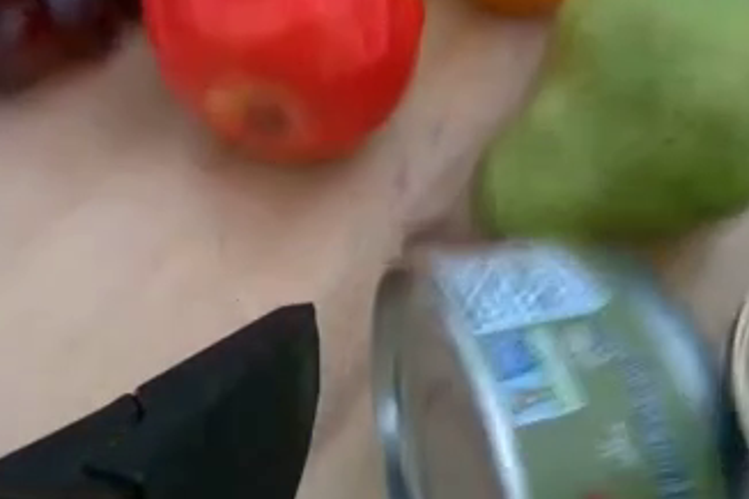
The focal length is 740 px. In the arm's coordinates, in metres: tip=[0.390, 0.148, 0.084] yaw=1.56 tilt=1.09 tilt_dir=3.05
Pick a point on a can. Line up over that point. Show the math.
Can: pixel (547, 392)
Going straight down, the gripper lands at: (519, 375)
Offset right in the image ≈ 0.004 m
Offset up in the image ≈ -0.003 m
Image right, in the arm's axes = (cos(yaw), sin(yaw)) = (cos(1.56), sin(1.56)) = (0.011, 1.000)
Image up, in the arm's axes = (-sin(yaw), cos(yaw)) = (-1.000, 0.011)
Move = offset right · image right + offset up · image up = 0.004 · (0.011, 1.000) + (-0.003) · (-1.000, 0.011) = (0.003, 0.004) m
Goal = tip + move = (0.390, 0.148) + (0.003, 0.004) = (0.393, 0.152) m
Length of the move = √(0.003² + 0.004²) = 0.005 m
Lined up to begin with (within 0.02 m)? 0.005 < 0.02, so yes
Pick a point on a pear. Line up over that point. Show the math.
Pear: pixel (655, 139)
Going straight down, the gripper lands at: (519, 375)
Offset right in the image ≈ 0.037 m
Offset up in the image ≈ 0.070 m
Image right, in the arm's axes = (cos(yaw), sin(yaw)) = (cos(1.56), sin(1.56)) = (0.011, 1.000)
Image up, in the arm's axes = (-sin(yaw), cos(yaw)) = (-1.000, 0.011)
Move = offset right · image right + offset up · image up = 0.037 · (0.011, 1.000) + 0.070 · (-1.000, 0.011) = (-0.070, 0.038) m
Goal = tip + move = (0.390, 0.148) + (-0.070, 0.038) = (0.320, 0.186) m
Length of the move = √((-0.070)² + 0.038²) = 0.080 m
Lined up to begin with (within 0.02 m)? 0.080 ≥ 0.02, so no
